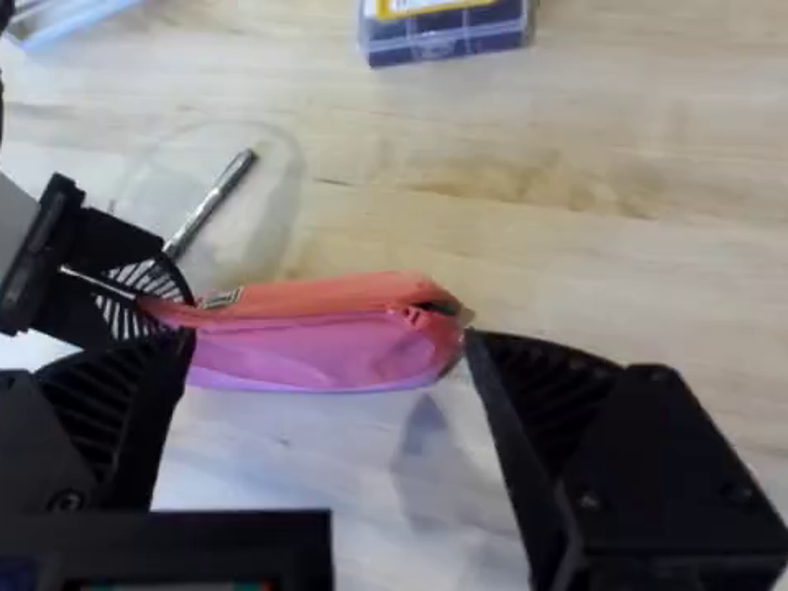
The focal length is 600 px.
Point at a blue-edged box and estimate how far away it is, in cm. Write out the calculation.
Pixel: (444, 25)
Edges: (358, 34), (532, 34)
Span in pixels = 532 - 358 = 174 px
Real span: about 13.5 cm
Distance = focal length * real span / span in pixels = 600 * 13.5 / 174 = 46.6 cm
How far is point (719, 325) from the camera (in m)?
0.38
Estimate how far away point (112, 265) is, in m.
0.39
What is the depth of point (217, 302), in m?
0.43
